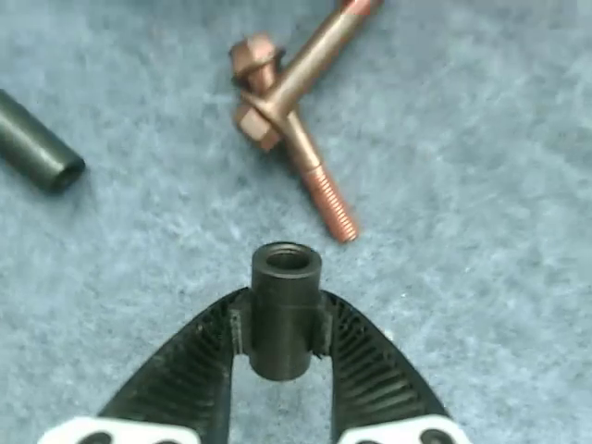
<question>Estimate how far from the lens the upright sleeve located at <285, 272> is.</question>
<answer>0.106 m.</answer>
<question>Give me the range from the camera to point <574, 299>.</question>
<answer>0.161 m.</answer>
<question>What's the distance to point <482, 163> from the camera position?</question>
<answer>0.149 m.</answer>
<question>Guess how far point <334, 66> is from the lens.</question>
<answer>0.143 m.</answer>
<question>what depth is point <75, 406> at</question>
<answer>0.182 m.</answer>
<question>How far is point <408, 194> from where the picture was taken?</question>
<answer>0.154 m.</answer>
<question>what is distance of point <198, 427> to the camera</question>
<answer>0.076 m.</answer>
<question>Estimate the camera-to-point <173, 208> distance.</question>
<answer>0.159 m.</answer>
